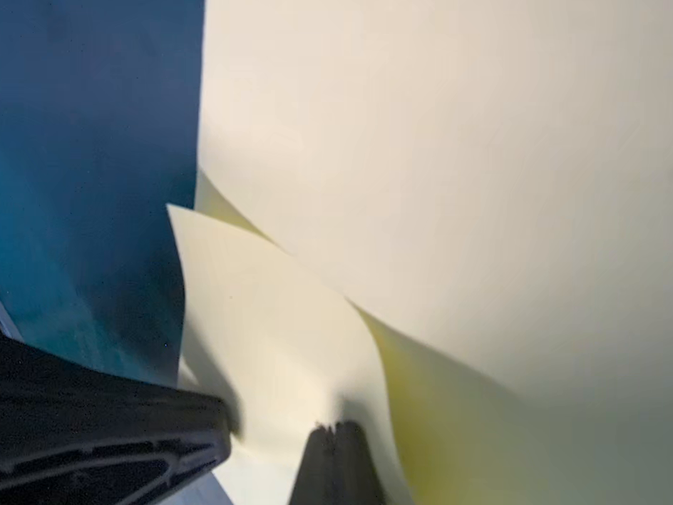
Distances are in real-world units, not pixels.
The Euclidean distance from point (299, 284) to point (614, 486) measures 0.053 m.
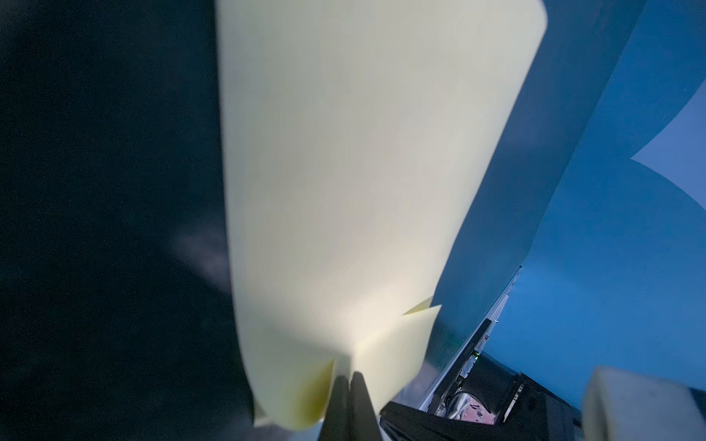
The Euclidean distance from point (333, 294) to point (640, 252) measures 0.526 m.
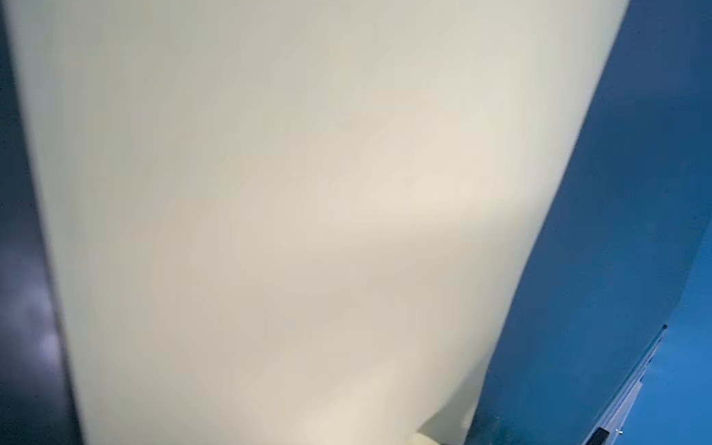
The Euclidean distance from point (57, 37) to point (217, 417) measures 0.046 m.
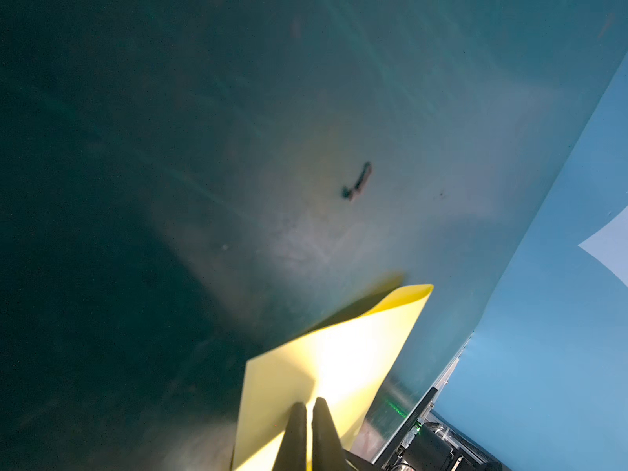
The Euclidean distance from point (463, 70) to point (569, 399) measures 0.595 m.
